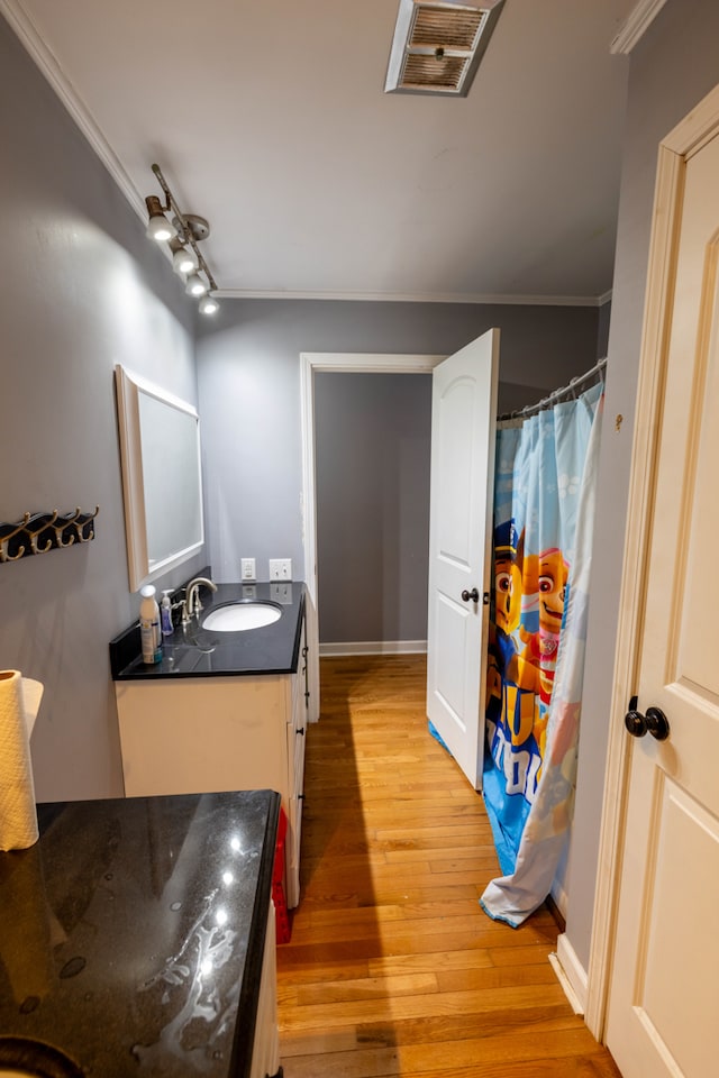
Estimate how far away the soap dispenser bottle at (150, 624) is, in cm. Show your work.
Edge pixels: (147, 585), (153, 664)
Actual size ~ 26.0 cm
Size in pixels = sqrt((153 - 147)**2 + (664 - 585)**2) = 79 px
Focal length ~ 450 px
Distance from the camera = focal length * actual size / size in pixels = 450 * 26.0 / 79 = 148.1 cm
